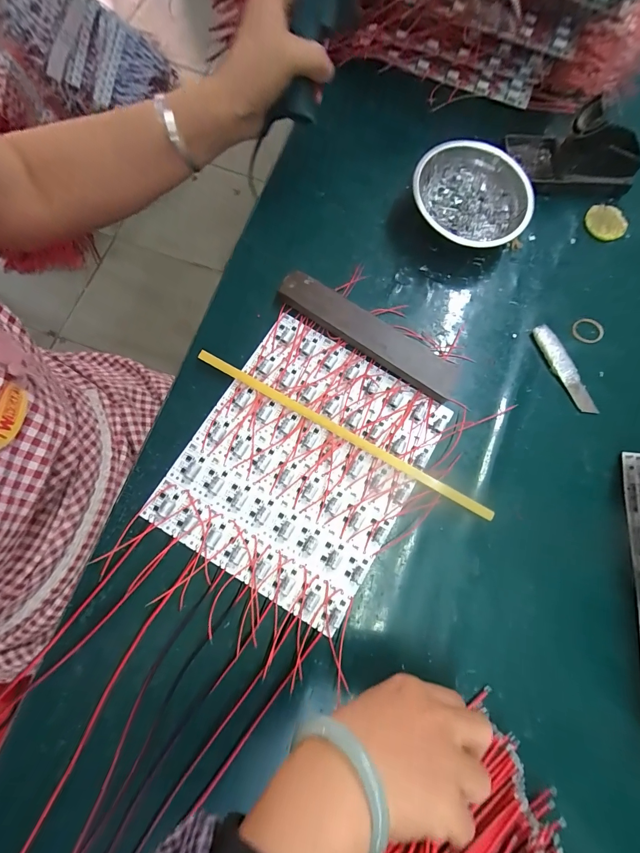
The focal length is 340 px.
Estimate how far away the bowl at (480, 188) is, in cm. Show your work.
Opposite edges: (412, 194), (534, 194)
Real size parallel to the image plane ≈ 13.5 cm
Apparent size = 534 − 412 = 122 px
Distance = focal length × real size ÷ apparent size = 340 × 13.5 ÷ 122 = 37.6 cm
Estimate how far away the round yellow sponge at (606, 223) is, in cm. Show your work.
Opposite edges: (583, 223), (628, 223)
Real size parallel to the image plane ≈ 5.3 cm
Apparent size = 628 − 583 = 45 px
Distance = focal length × real size ÷ apparent size = 340 × 5.3 ÷ 45 = 40.0 cm
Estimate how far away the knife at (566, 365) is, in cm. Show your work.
Opposite edges: (537, 325), (590, 414)
Real size parallel to the image plane ≈ 10.8 cm
Apparent size = √((590 − 537)² + (414 − 325)²) = 104 px
Distance = focal length × real size ÷ apparent size = 340 × 10.8 ÷ 104 = 35.3 cm
